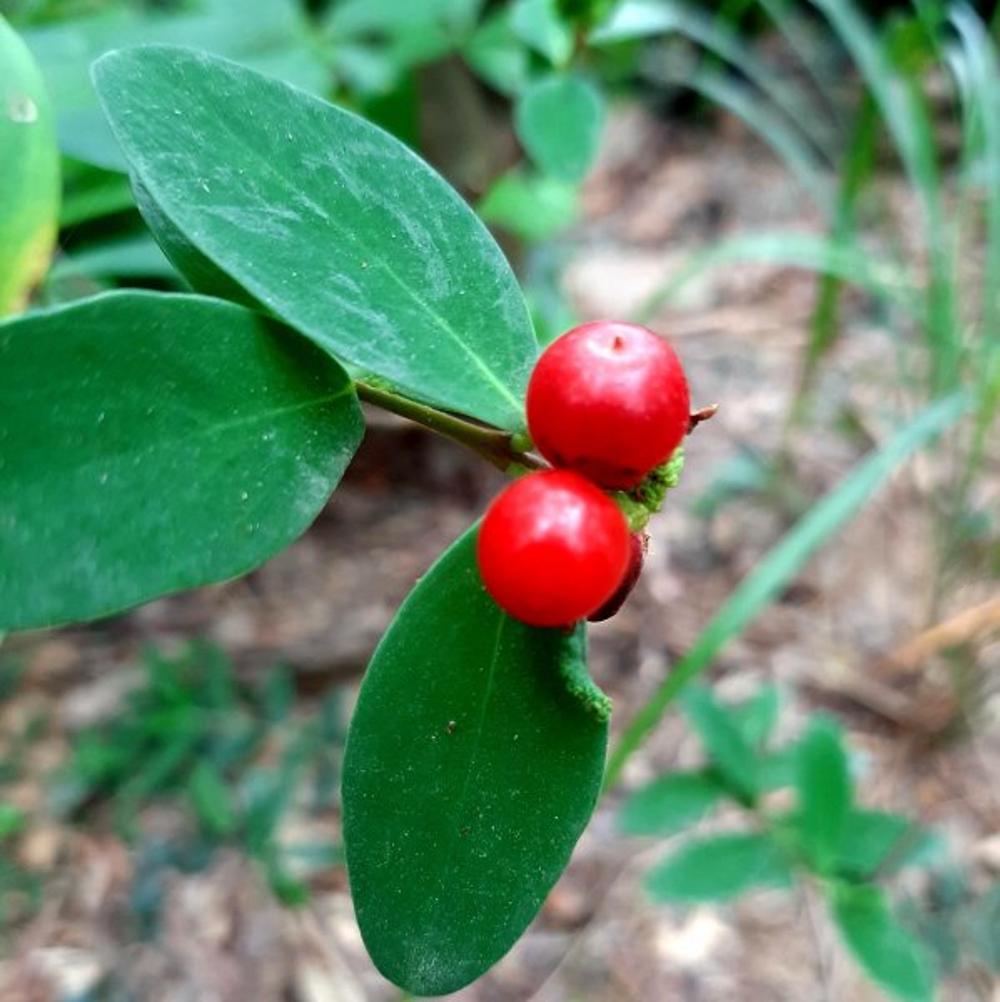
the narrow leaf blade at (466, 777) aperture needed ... 0.6 in
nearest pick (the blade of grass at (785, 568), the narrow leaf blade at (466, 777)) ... The narrow leaf blade
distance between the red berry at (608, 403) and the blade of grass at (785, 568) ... 3.9 in
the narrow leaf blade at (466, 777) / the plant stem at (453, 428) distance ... 0.8 in
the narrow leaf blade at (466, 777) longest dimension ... 1.0 in
